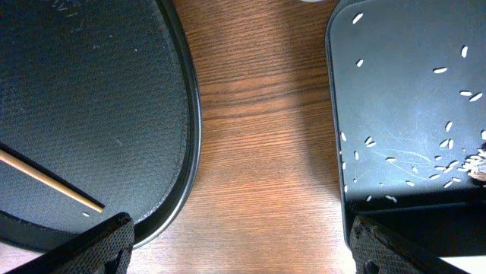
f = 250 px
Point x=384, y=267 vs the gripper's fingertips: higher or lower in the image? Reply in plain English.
Point x=384, y=267 is lower in the image.
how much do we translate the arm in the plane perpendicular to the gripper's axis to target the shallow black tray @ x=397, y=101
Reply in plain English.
Go 109 millimeters right and 22 millimeters up.
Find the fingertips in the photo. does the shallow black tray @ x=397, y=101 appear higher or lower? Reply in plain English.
The shallow black tray @ x=397, y=101 is higher in the photo.
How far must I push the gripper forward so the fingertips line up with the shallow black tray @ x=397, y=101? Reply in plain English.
About 95 millimeters, forward only.
